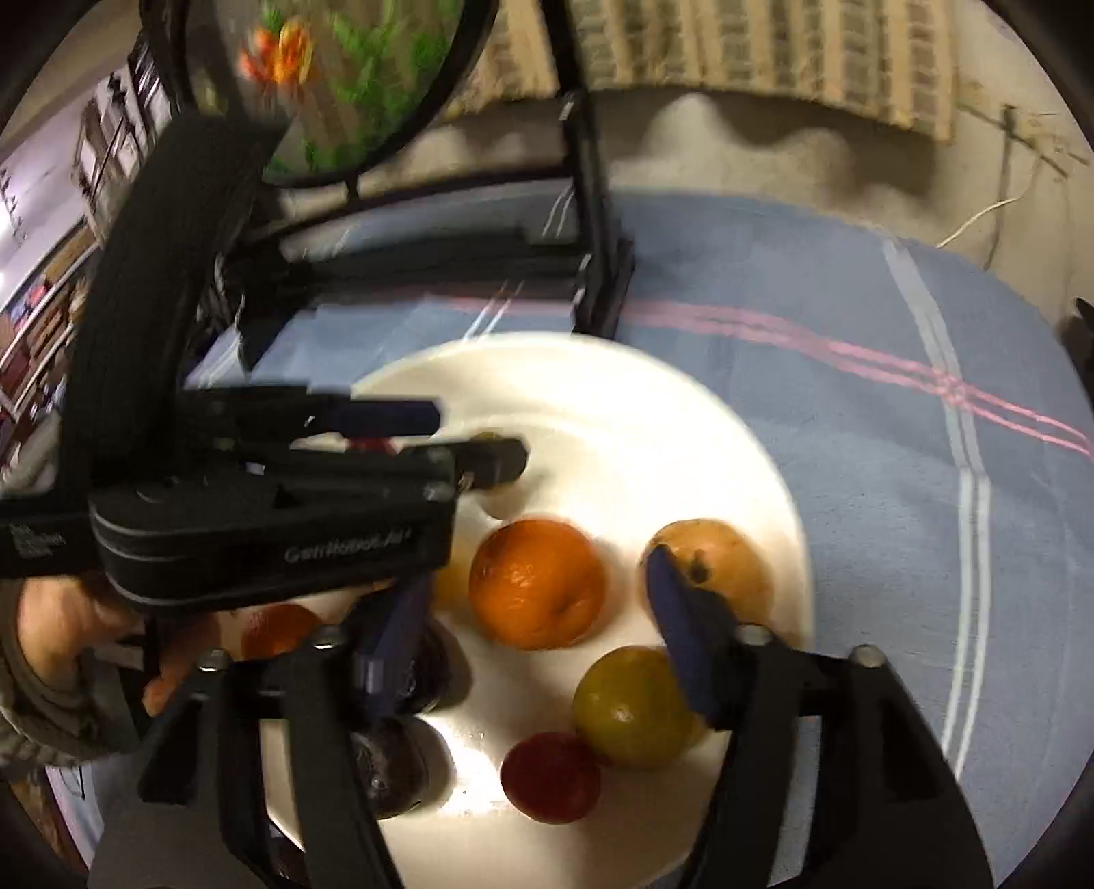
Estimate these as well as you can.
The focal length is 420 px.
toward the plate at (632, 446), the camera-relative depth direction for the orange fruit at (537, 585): farther
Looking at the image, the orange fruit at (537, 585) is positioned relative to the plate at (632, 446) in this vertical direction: down.
